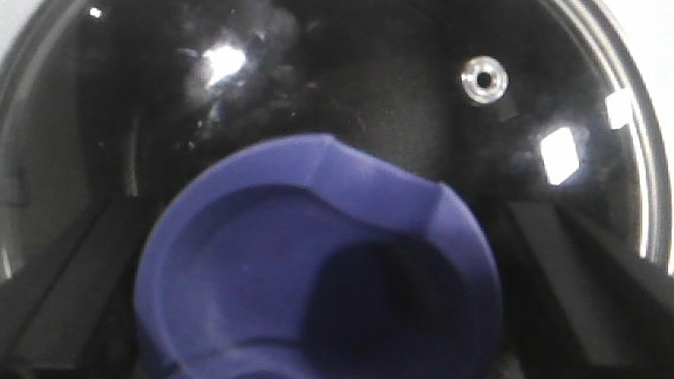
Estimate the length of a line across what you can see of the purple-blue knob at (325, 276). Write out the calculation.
Real size ≈ 5.3 cm
Edge pixels: (136, 276), (498, 276)
Apparent size = 498 − 136 = 362 px
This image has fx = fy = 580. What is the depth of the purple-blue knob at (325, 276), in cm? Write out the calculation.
Depth = focal length × real size / apparent size = 580 × 5.3 / 362 = 8.5 cm
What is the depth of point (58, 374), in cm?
6.9
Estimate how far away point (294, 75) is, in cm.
20.2
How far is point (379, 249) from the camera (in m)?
0.085
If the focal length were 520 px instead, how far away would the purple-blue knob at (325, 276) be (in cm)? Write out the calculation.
Depth = focal length × real size / apparent size = 520 × 5.3 / 362 = 7.6 cm
